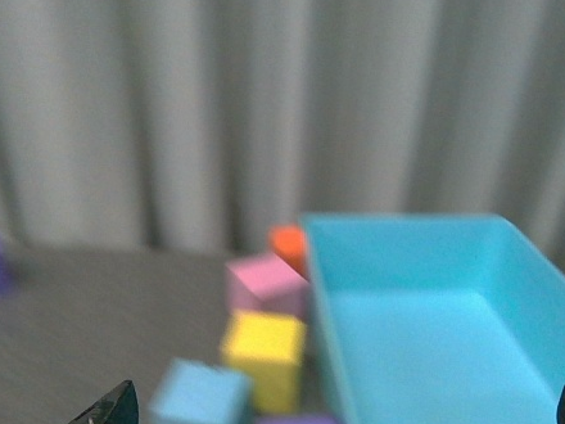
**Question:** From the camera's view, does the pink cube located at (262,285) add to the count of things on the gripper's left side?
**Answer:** yes

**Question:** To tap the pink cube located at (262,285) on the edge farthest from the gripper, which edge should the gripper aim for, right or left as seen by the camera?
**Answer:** left

